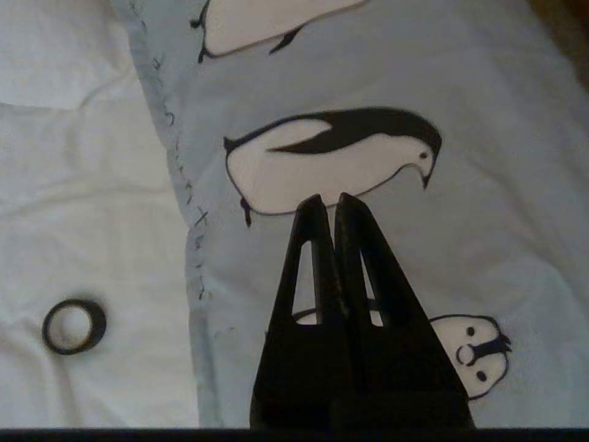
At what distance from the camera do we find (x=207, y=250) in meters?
0.256

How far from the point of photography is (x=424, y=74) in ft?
0.754

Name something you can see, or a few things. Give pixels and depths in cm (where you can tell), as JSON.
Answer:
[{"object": "pillow", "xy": [481, 233], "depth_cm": 19.5}, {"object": "black tape ring", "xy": [73, 326]}]

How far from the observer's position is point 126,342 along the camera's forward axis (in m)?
0.407

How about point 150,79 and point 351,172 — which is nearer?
point 351,172

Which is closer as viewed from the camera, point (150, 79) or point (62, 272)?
point (150, 79)

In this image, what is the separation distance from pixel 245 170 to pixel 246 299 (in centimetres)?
7.8

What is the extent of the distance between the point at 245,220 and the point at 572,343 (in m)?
0.181

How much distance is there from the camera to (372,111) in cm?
23.0

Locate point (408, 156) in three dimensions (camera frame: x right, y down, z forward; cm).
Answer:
(6.2, -3.5, 21.5)

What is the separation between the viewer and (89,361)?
401 mm

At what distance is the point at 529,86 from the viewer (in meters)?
0.241

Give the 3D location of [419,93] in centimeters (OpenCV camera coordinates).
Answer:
(7.2, -7.3, 22.6)

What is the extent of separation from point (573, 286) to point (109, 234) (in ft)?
1.418

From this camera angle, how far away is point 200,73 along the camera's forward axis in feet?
0.922

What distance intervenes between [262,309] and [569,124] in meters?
0.214

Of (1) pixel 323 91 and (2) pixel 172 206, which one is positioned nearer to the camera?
(1) pixel 323 91

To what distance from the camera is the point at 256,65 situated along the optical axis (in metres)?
0.261
